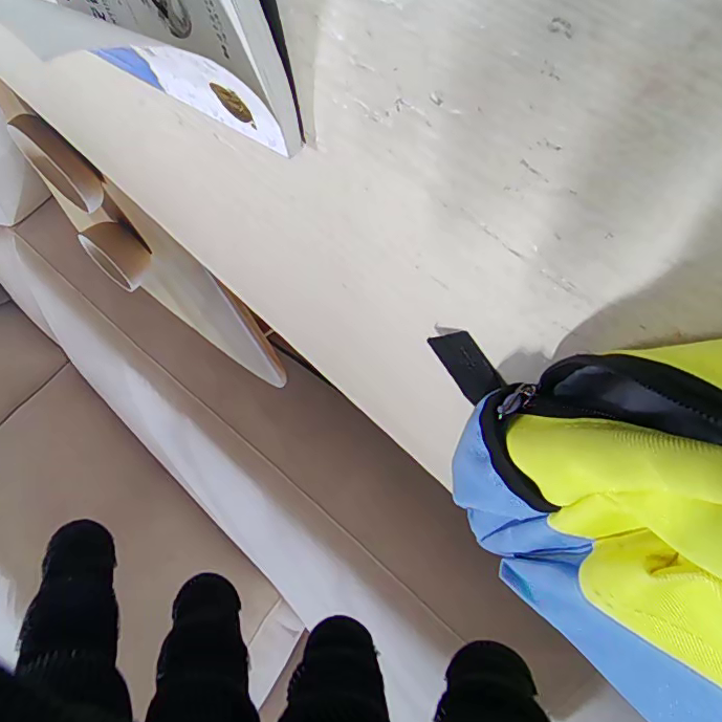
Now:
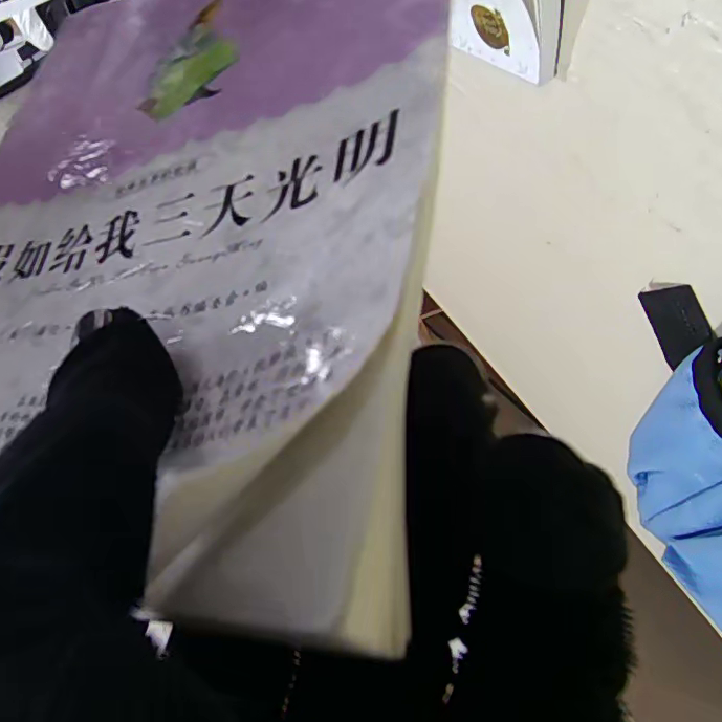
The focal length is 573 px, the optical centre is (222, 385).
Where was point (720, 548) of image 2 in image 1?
[539, 572]
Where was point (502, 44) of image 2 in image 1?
[247, 118]
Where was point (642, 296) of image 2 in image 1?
[431, 341]
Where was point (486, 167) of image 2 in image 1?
[272, 217]
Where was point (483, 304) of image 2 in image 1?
[307, 333]
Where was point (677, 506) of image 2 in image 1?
[500, 531]
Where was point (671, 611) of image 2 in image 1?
hidden
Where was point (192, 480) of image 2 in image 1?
out of view
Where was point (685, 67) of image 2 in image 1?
[411, 146]
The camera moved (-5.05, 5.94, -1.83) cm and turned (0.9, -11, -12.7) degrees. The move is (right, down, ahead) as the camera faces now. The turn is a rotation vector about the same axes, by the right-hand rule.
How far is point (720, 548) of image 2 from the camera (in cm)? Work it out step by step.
In image 1: (539, 572)
Lens distortion: too large to triangulate
Depth ≈ 27.0 cm
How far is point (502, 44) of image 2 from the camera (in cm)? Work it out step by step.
In image 1: (247, 118)
Lens distortion: small
With the camera's turn undone = (247, 118) rotated by (-0.9, 11, 12.7) degrees = (418, 144)
Parallax in y = 144 − 44 = 100 px
Pixels from centre = 144 − 385 = -241 px
Depth = (focal length × move down − pixels from centre × move ahead) ÷ parallax = (573 × 5.94 − (-241) × (-1.83)) ÷ 100 = (3403.62 − 441.03) ÷ 100 = 2962.59 ÷ 100 = 29.6 cm
